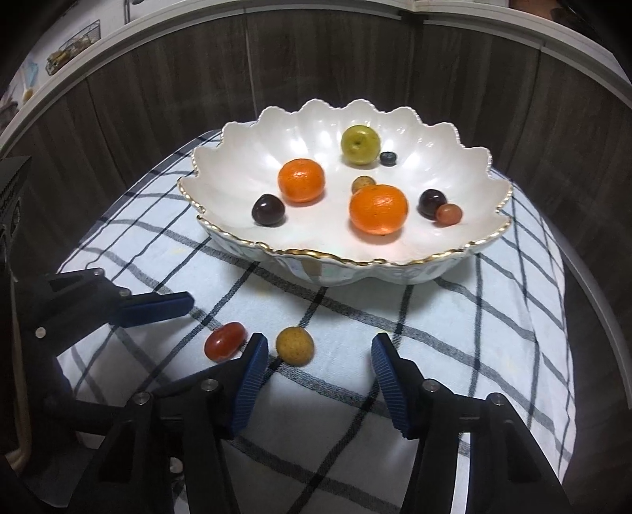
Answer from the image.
What's nearer the camera in this picture, the point at (410, 384) or the point at (328, 393)?
=> point at (410, 384)
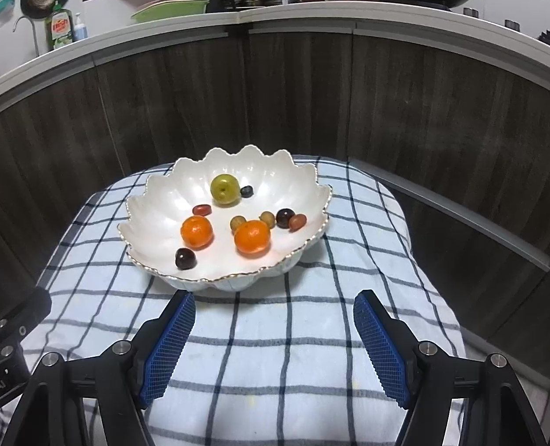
What's nearer the camera in this picture, the point at (472, 235) or the point at (342, 129)?
=> point at (472, 235)
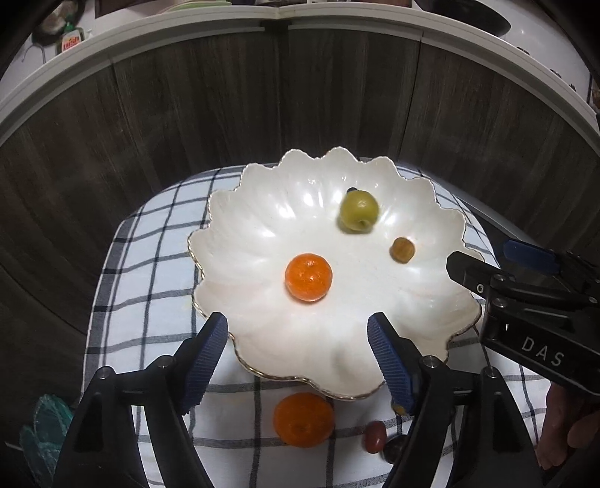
What's nearer the camera in this picture, the point at (138, 304) or the point at (378, 91)?
=> point at (138, 304)
